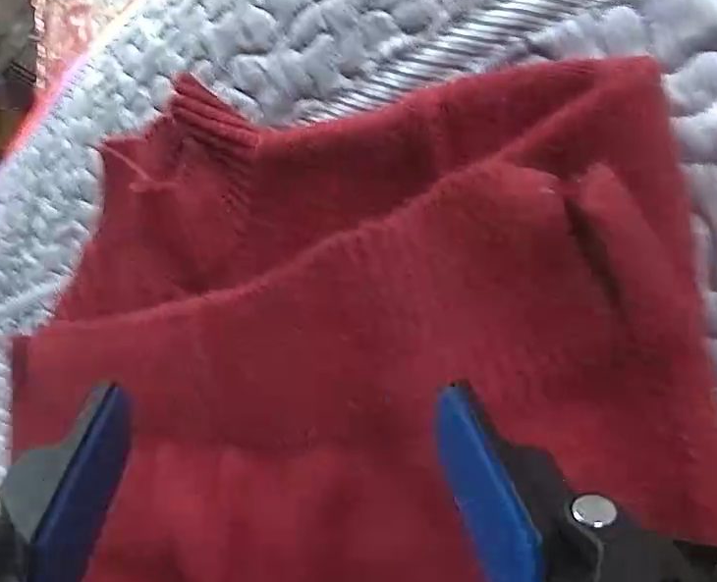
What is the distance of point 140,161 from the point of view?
31.5cm

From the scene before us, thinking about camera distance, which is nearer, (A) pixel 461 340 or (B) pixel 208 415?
(A) pixel 461 340

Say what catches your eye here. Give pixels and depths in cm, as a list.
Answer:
- red knit garment [379,388]: 21.2 cm

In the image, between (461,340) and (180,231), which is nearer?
(461,340)

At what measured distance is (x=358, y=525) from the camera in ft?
0.727

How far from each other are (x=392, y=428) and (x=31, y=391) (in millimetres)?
327

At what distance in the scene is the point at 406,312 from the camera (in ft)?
0.656

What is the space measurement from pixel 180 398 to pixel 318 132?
6.00 inches

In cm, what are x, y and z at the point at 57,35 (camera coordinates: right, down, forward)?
(-54.2, -46.5, 93.0)

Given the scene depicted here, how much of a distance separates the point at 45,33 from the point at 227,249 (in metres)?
1.010

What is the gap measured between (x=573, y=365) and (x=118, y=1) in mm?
901

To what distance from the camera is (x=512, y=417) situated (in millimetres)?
176

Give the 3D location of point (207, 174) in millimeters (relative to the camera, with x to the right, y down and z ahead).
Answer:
(-71, -55, 275)

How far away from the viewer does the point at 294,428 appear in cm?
24.3

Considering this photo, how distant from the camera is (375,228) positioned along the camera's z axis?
0.681 feet

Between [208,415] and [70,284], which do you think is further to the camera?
[70,284]

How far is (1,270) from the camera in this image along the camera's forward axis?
0.489 meters

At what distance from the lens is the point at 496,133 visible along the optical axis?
17.4 centimetres
